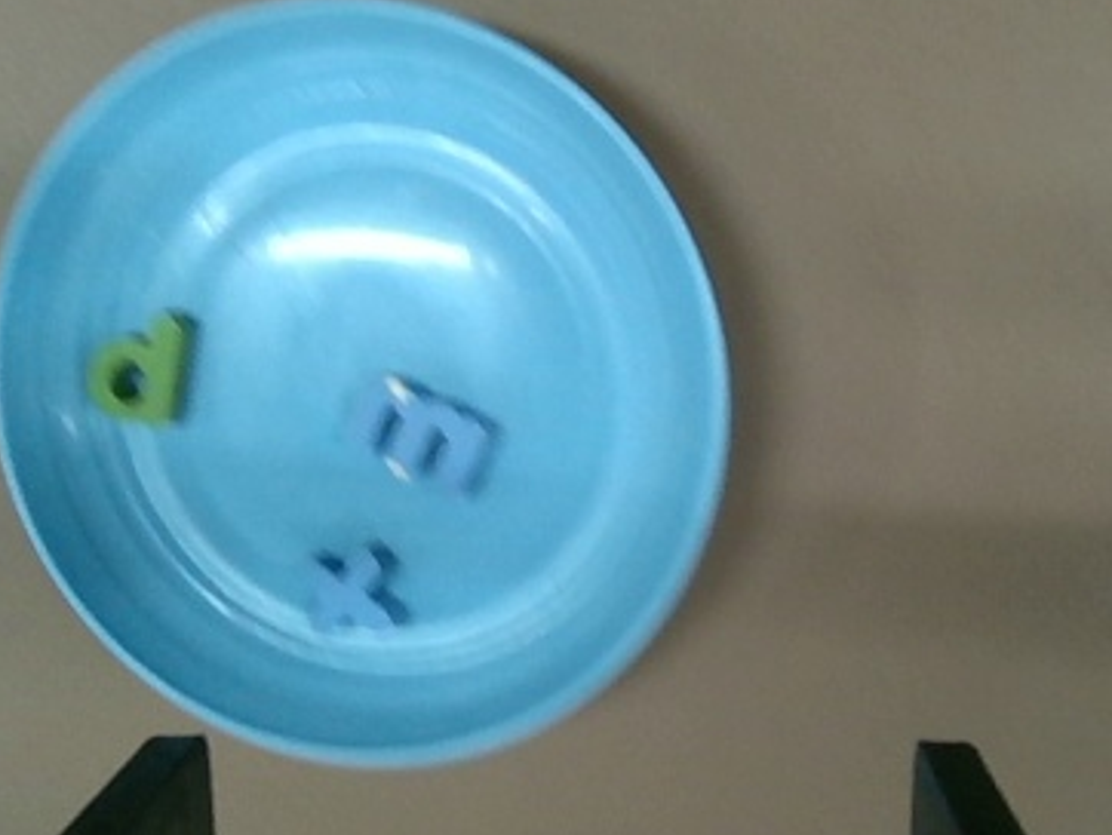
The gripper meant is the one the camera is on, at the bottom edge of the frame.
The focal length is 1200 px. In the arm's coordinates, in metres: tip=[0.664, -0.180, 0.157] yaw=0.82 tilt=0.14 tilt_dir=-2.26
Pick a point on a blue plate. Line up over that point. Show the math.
Blue plate: pixel (360, 379)
Where the gripper would land: (669, 553)
Gap right in the image ≈ -0.087 m
Gap up in the image ≈ 0.042 m
Image right, in the arm's axes = (cos(yaw), sin(yaw)) = (cos(0.82), sin(0.82)) = (0.682, 0.731)
Image up, in the arm's axes = (-sin(yaw), cos(yaw)) = (-0.731, 0.682)
Move = gap right × image right + gap up × image up = -0.087 × (0.682, 0.731) + 0.042 × (-0.731, 0.682) = (-0.090, -0.035) m
Target = tip + move = (0.664, -0.180) + (-0.090, -0.035) = (0.574, -0.215) m
Distance to move = √((-0.090)² + (-0.035)²) = 0.097 m
Lined up before moving (within 0.02 m)? 0.097 ≥ 0.02, so no
